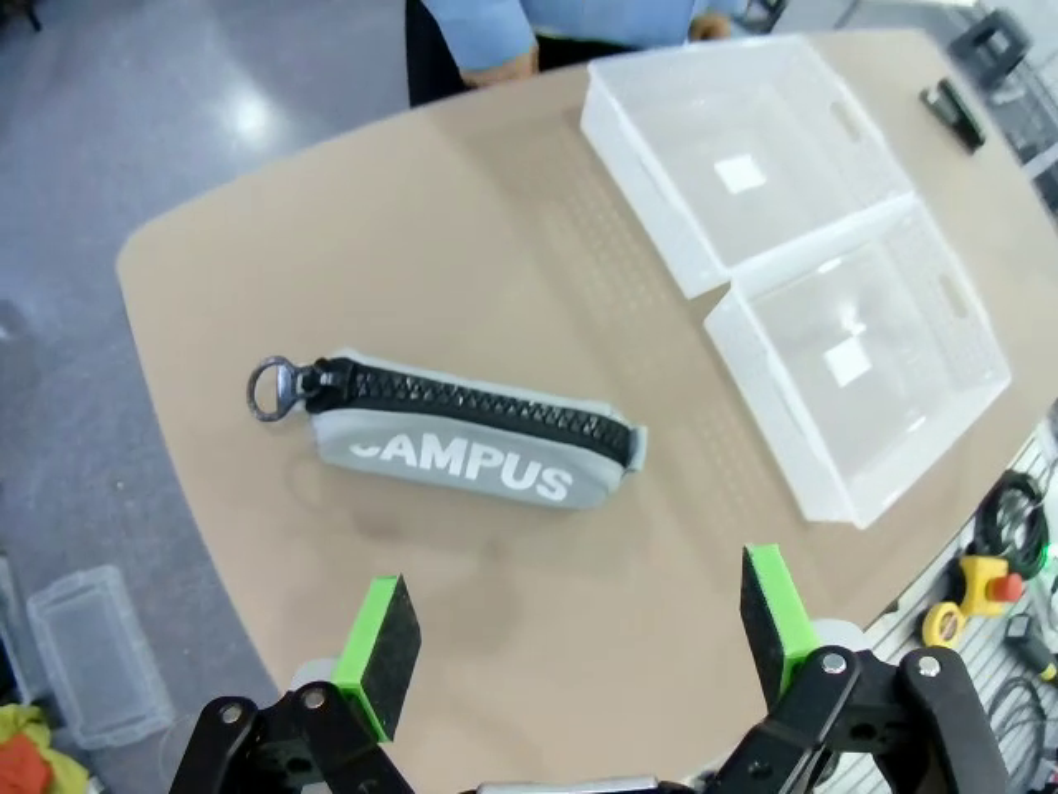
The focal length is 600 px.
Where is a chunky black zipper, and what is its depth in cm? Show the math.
Position in the image: (336, 384)
Edges: (299, 381), (630, 437)
Apparent size = √((630 - 299)² + (437 - 381)²) = 336 px
Physical size ≈ 20.7 cm
Distance from the camera = focal length × physical size / apparent size = 600 × 20.7 / 336 = 37.0 cm
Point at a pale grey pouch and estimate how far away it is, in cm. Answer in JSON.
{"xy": [387, 417], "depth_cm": 33.5}
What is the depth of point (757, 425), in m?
0.482
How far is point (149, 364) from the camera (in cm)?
39.3
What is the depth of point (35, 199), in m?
1.240
